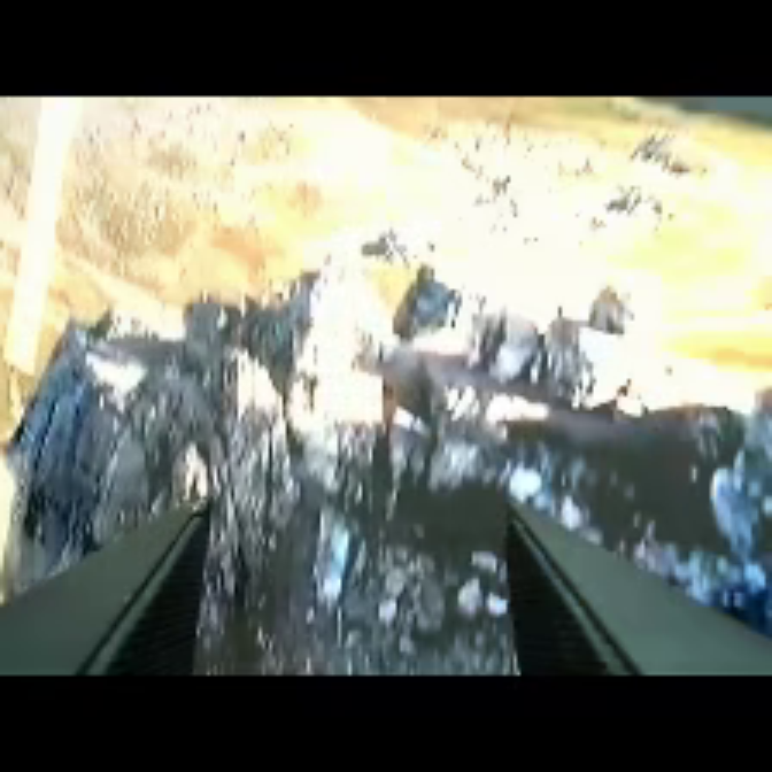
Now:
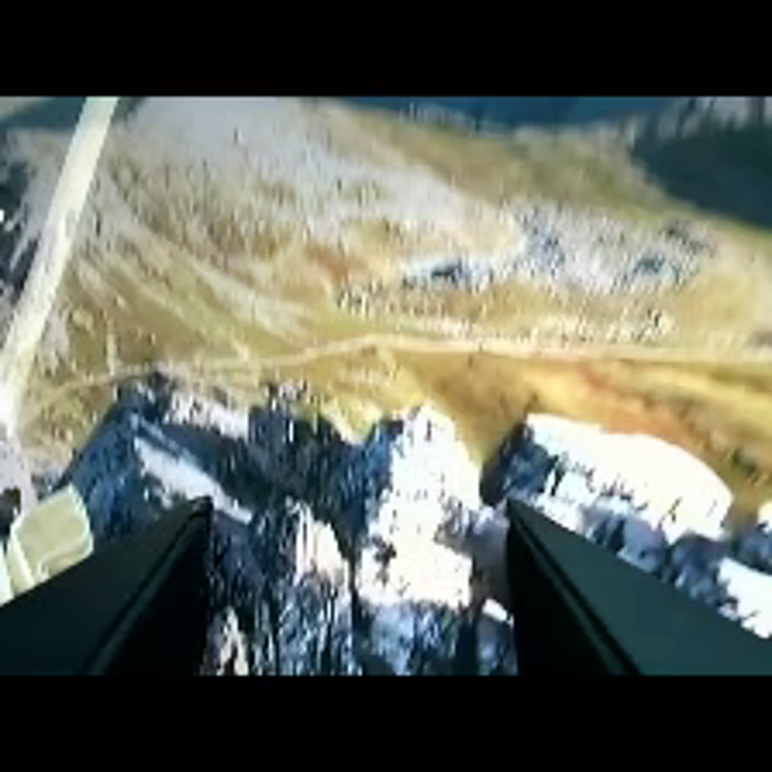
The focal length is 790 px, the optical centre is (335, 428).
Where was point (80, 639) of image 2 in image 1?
on the gripper
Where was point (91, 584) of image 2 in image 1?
on the gripper
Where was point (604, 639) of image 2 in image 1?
on the gripper
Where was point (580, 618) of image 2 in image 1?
on the gripper
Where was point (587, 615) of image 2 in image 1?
on the gripper
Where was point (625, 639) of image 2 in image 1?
on the gripper
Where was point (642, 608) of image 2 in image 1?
on the gripper
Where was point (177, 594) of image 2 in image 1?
on the gripper
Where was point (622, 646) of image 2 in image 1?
on the gripper
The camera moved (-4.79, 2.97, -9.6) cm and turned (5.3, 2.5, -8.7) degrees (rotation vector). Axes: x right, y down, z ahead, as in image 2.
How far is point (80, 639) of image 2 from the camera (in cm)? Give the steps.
Match in image 1: it moves with the camera, so can't triangulate
Depth by eye ≈ 10.5 cm
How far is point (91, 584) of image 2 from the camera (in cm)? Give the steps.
Match in image 1: it moves with the camera, so can't triangulate
Depth by eye ≈ 12.0 cm
